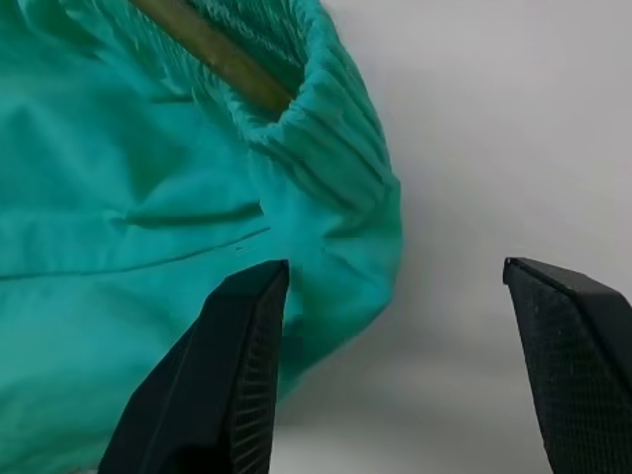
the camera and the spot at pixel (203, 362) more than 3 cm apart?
Yep.

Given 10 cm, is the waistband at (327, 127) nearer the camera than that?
Yep.

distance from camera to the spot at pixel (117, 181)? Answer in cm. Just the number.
15.9

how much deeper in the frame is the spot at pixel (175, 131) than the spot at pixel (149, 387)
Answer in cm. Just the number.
9.6

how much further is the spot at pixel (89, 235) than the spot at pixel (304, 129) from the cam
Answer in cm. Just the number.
7.6

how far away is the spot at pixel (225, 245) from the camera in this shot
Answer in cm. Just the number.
14.6

